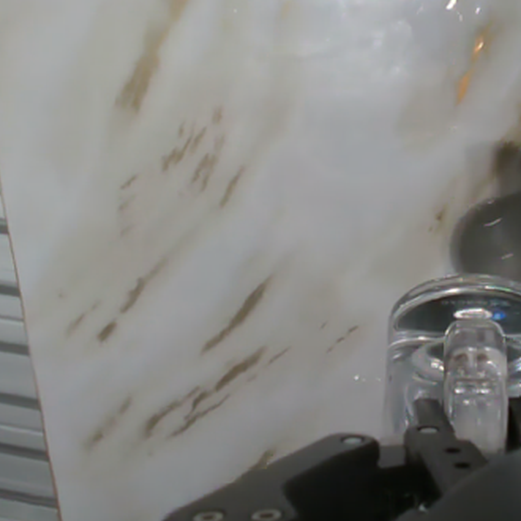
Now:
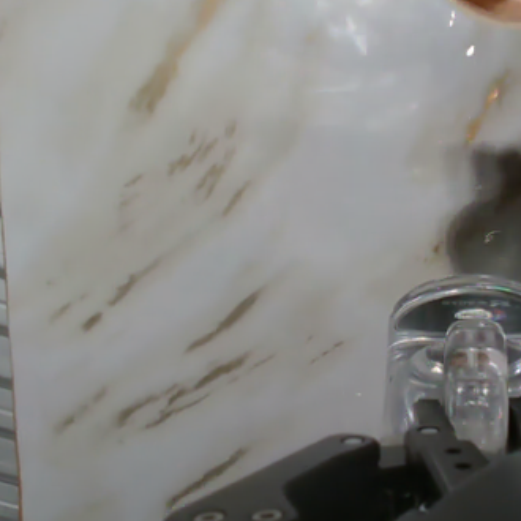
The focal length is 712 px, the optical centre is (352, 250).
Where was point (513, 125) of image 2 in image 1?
[503, 81]
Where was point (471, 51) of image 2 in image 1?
[452, 2]
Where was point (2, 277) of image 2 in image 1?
[17, 294]
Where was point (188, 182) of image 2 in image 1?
[183, 177]
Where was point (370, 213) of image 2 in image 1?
[368, 188]
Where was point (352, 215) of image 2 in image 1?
[351, 192]
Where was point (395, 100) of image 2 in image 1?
[379, 65]
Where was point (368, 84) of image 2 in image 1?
[349, 52]
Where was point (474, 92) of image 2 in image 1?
[459, 45]
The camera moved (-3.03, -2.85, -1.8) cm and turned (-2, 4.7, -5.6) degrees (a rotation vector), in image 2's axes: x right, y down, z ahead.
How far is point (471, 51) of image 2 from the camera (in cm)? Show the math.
Match in image 1: (452, 2)
Lens distortion: small
Without the rotation = (452, 2) rotated by (2, -4.7, 5.6) degrees = (419, -15)
Shift in y = -15 - 51 = -66 px
Pixels from centre = -15 - 250 = -265 px
Depth = (focal length * move down - pixels from centre * move ahead) / shift = (712 * (-2.85) - (-265) * (-1.8)) / (-66) = (-2029.2 - 477) / (-66) = -2506.2 / (-66) = 38.0 cm
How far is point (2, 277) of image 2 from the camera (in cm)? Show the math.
Match in image 1: (17, 294)
Lens distortion: small
Without the rotation = (17, 294) rotated by (2, -4.7, 5.6) degrees = (-59, 233)
Shift in x = -59 - 2 = -61 px
Pixels from centre = -59 - 352 = -411 px
Depth = (focal length * move right - pixels from centre * move ahead) / shift = (712 * (-3.03) - (-411) * (-1.8)) / (-61) = (-2157.36 - 739.8) / (-61) = -2897.16 / (-61) = 47.5 cm
